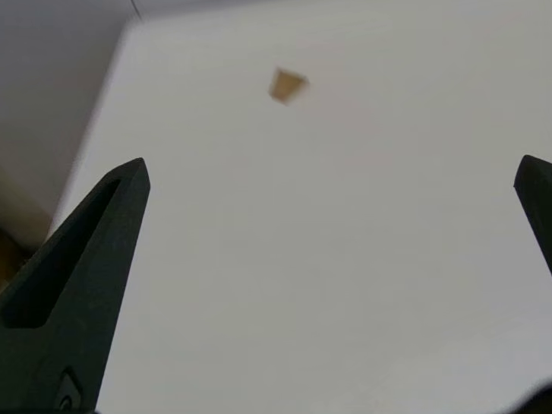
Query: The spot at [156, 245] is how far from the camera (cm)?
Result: 48.0 centimeters
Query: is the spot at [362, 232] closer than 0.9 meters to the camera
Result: Yes
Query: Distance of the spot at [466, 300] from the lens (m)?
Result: 0.386 meters
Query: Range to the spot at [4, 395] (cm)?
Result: 6.5 centimeters
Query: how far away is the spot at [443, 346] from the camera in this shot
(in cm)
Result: 36.9 centimeters
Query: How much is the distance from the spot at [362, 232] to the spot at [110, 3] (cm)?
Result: 55.2 centimeters
